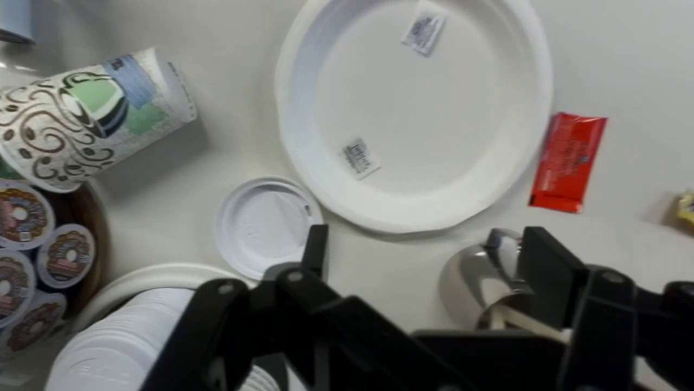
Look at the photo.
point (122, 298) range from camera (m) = 0.350
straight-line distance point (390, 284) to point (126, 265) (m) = 0.250
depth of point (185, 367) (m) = 0.083
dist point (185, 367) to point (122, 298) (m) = 0.319
